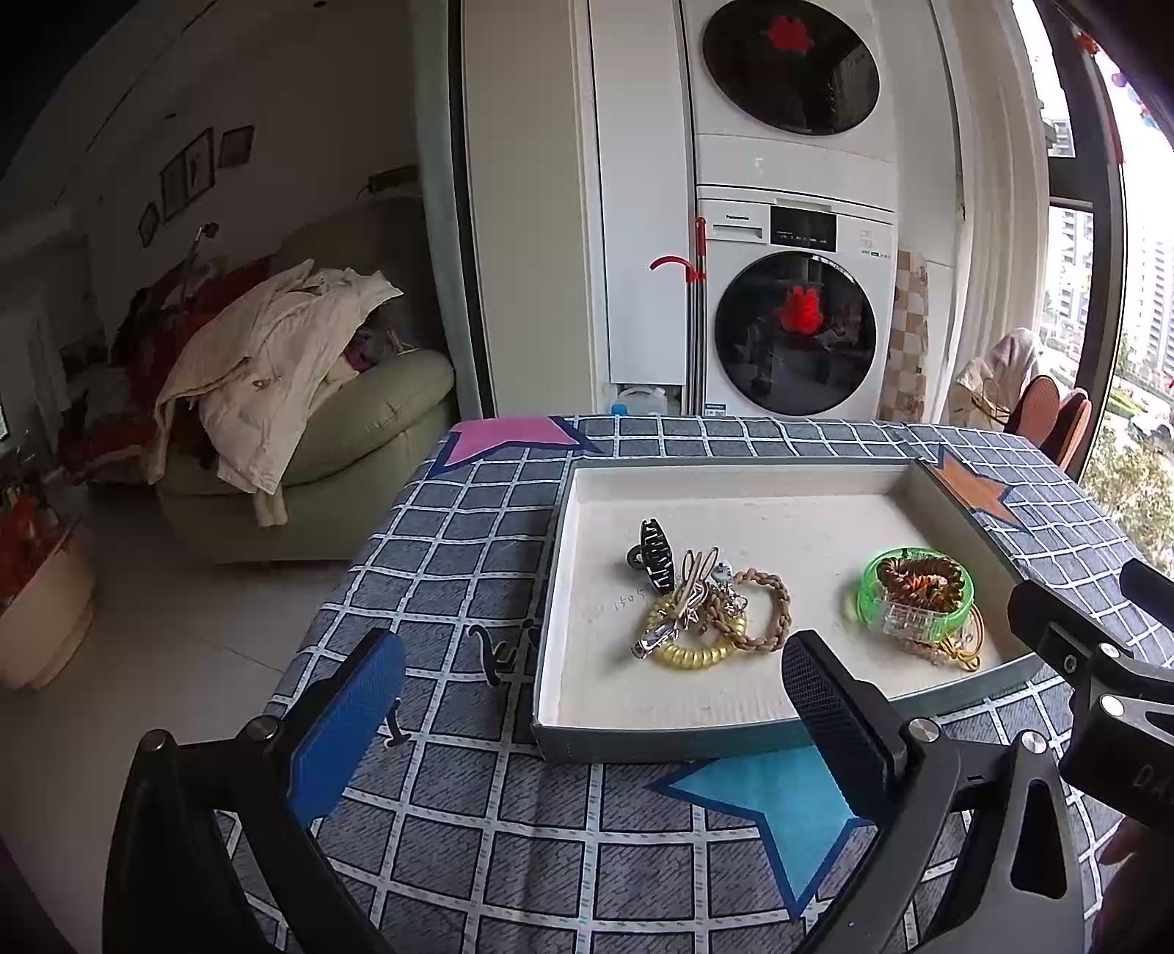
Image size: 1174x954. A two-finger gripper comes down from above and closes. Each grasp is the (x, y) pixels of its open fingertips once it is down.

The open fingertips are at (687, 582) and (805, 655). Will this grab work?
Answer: No

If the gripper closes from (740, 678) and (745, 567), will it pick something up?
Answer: Yes

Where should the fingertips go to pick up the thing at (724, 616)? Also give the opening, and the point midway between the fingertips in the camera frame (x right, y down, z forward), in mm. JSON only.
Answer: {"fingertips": [[642, 626], [798, 604]], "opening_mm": 90, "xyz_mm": [71, 61, 232]}

